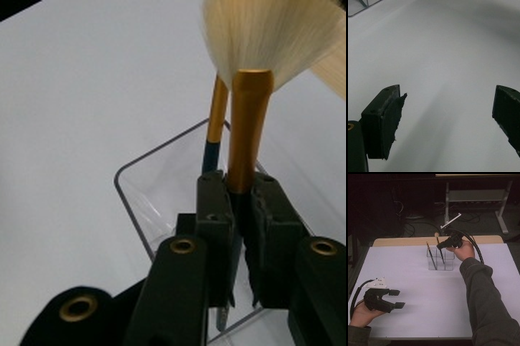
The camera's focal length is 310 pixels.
1. Check if the point at (244, 289) is closer to camera than the point at (252, 192).
a: No
b: Yes
a
2. Which one is closer to the lens, the gold-handled brush at (248, 123) or the point at (313, 215), in this image?
a: the point at (313, 215)
b: the gold-handled brush at (248, 123)
b
3. Looking at this photo, would you say the point at (8, 329) is nearer to the camera than the point at (144, 176)?
a: No
b: Yes
a
